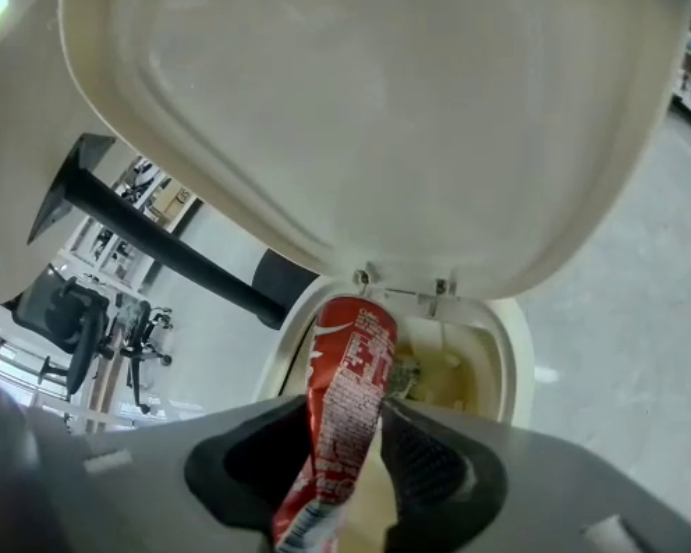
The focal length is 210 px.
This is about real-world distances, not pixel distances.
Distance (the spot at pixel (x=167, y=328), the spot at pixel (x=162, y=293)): 616 mm
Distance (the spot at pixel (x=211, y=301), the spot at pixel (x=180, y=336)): 321 mm
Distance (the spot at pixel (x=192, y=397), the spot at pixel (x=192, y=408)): 54 mm
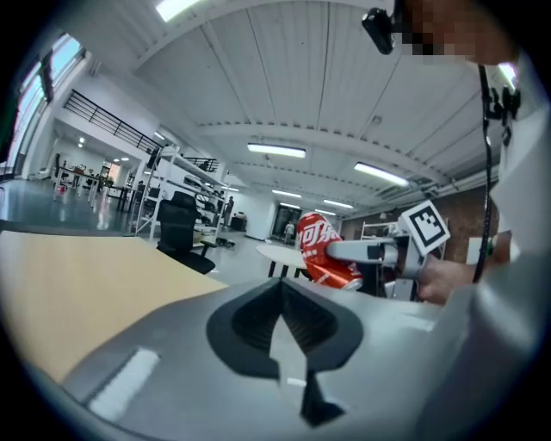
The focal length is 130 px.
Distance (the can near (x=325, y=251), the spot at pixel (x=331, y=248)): 9 mm
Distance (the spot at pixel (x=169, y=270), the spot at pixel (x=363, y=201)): 5409 mm
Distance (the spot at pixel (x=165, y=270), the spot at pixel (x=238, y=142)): 2997 mm
